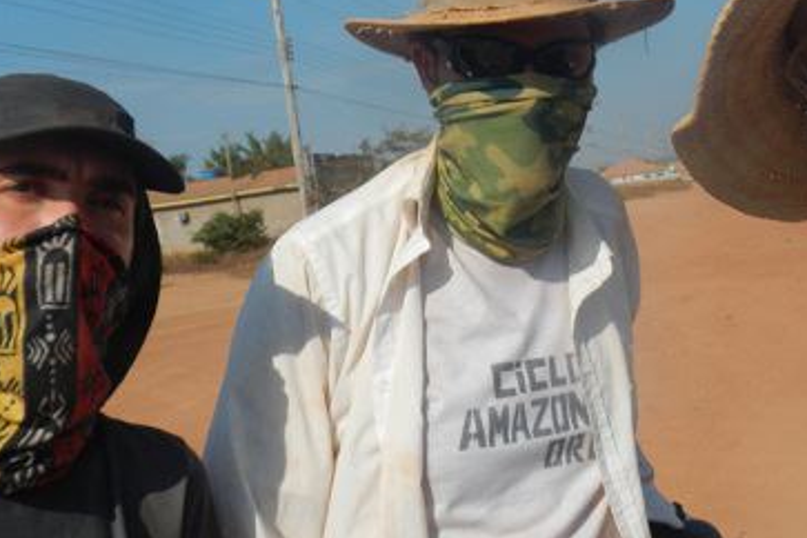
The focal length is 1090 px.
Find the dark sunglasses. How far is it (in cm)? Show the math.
Location: (512, 56)
Opposite edges: (432, 47), (592, 61)
Size in pixels = sqrt((592 - 432)^2 + (61 - 47)^2) = 161 px
Physical size: about 15.6 cm
Depth = focal length * physical size / size in pixels = 1090 * 15.6 / 161 = 105.6 cm
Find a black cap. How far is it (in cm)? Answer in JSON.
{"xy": [36, 118], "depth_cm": 84.0}
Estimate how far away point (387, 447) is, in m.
0.933
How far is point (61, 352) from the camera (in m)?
0.799
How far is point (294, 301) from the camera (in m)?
0.941
